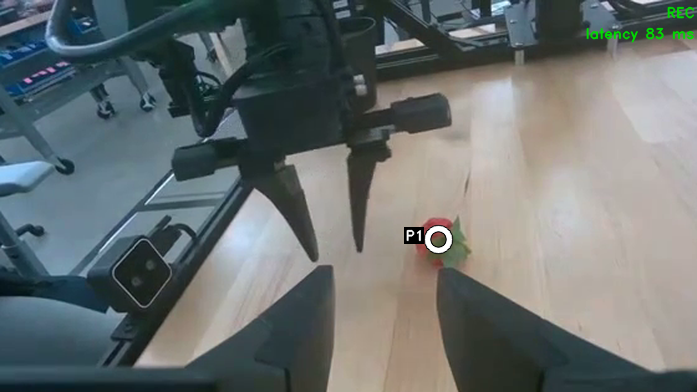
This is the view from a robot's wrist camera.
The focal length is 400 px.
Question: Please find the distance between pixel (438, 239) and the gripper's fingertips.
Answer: About 7.3 inches.

